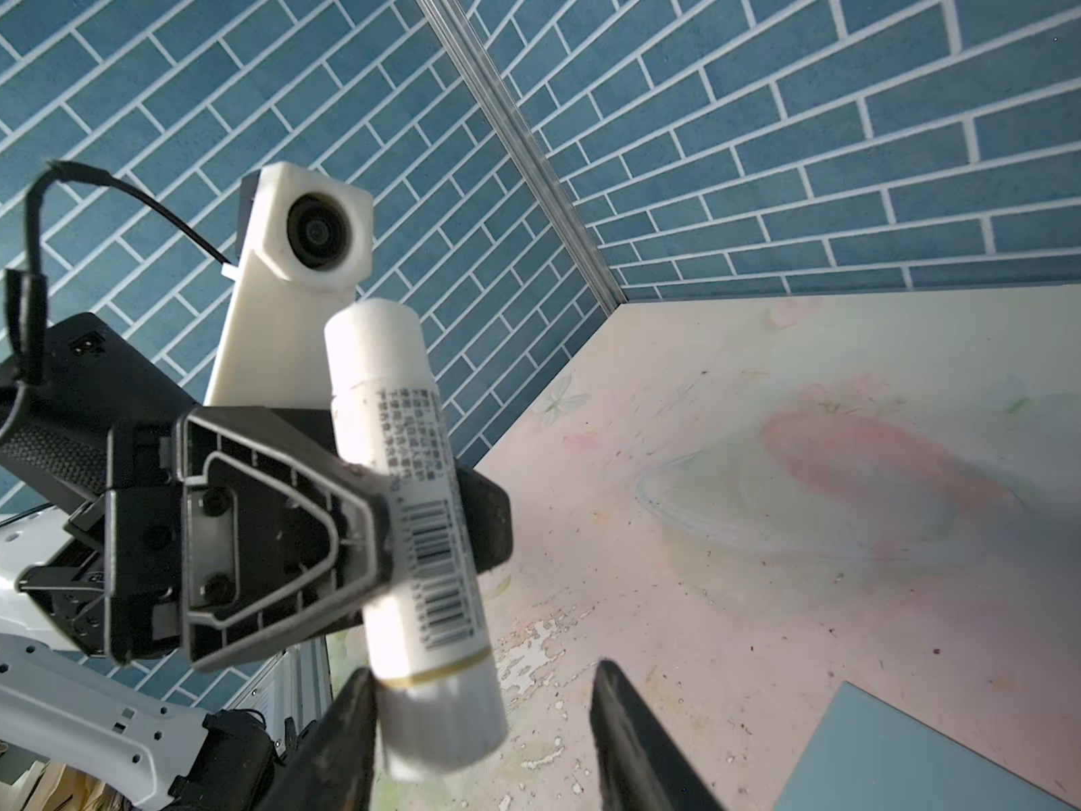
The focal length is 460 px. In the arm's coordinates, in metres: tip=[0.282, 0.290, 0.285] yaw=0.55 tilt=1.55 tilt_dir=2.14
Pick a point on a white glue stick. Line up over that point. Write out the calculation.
White glue stick: at (442, 722)
Spot straight below the gripper: (473, 686)
Error right in the picture ≈ -0.004 m
Error up in the picture ≈ -0.008 m
Picture right, in the arm's axes = (cos(yaw), sin(yaw)) = (cos(0.55), sin(0.55)) = (0.853, 0.523)
Picture up, in the arm's axes = (-sin(yaw), cos(yaw)) = (-0.523, 0.853)
Move = error right * picture right + error up * picture up = -0.004 * (0.853, 0.523) + (-0.008) * (-0.523, 0.853) = (0.001, -0.009) m
Goal = tip + move = (0.282, 0.290) + (0.001, -0.009) = (0.283, 0.281) m
Length of the move = sqrt(0.001^2 + (-0.009)^2) = 0.009 m
Lined up before moving (within 0.02 m)? 0.009 < 0.02, so yes
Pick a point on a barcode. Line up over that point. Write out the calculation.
Barcode: at (434, 567)
Spot straight below the gripper: (473, 686)
Error right in the picture ≈ 0.007 m (measured in the arm's xy plane; from this camera angle, the point appears left of the landing spot)
Error up in the picture ≈ 0.010 m
Picture right, in the arm's axes = (cos(yaw), sin(yaw)) = (cos(0.55), sin(0.55)) = (0.853, 0.523)
Picture up, in the arm's axes = (-sin(yaw), cos(yaw)) = (-0.523, 0.853)
Move = error right * picture right + error up * picture up = 0.007 * (0.853, 0.523) + 0.010 * (-0.523, 0.853) = (0.001, 0.012) m
Goal = tip + move = (0.282, 0.290) + (0.001, 0.012) = (0.283, 0.302) m
Length of the move = sqrt(0.001^2 + 0.012^2) = 0.012 m
Lined up before moving (within 0.02 m)? 0.012 < 0.02, so yes
